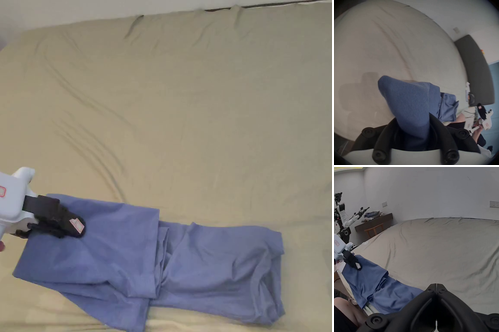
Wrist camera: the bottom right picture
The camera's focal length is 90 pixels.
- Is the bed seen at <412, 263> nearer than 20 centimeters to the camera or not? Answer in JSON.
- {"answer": false}
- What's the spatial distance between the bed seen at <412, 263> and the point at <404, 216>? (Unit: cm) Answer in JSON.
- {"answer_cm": 149.5}
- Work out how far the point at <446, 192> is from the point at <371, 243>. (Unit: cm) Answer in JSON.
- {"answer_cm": 129.4}
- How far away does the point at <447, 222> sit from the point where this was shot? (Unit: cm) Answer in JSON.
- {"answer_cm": 105.8}
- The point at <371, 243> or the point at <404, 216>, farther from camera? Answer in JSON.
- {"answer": "point at <404, 216>"}
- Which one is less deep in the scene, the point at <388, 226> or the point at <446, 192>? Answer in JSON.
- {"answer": "point at <446, 192>"}
